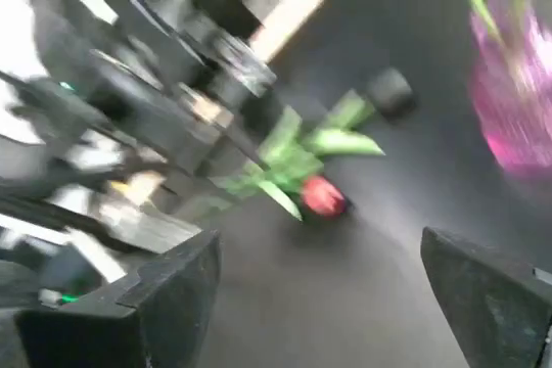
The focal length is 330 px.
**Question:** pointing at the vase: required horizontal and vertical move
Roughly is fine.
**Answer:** 136 millimeters right; 34 millimeters up.

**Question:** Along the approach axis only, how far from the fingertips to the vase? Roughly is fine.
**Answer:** 121 millimeters.

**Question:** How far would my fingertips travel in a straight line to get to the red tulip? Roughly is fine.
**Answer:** 251 millimeters.

